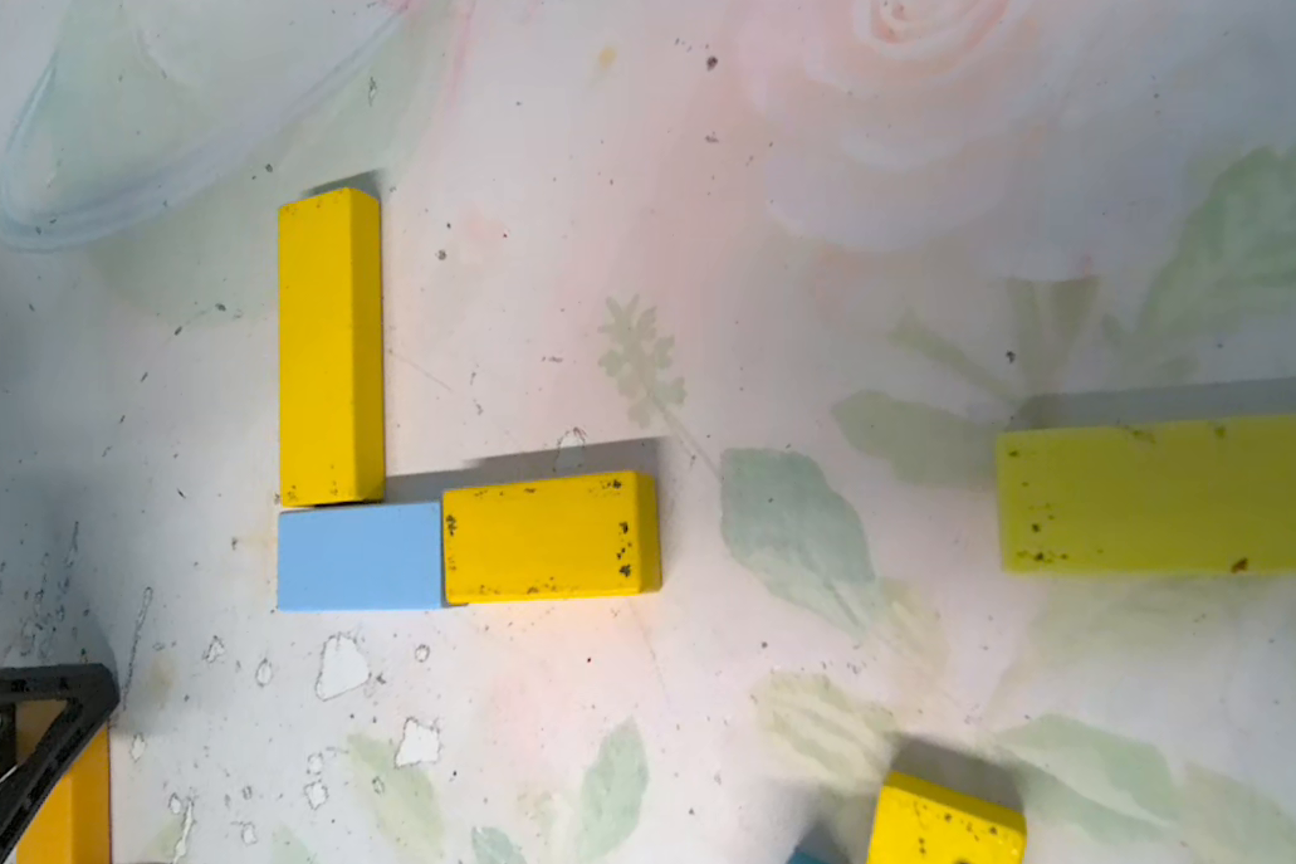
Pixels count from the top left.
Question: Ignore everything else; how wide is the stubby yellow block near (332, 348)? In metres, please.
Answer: 0.033 m

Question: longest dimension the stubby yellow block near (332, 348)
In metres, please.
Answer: 0.090 m

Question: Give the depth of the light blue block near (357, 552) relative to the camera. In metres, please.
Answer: 0.249 m

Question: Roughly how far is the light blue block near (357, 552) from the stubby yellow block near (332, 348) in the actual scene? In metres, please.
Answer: 0.059 m

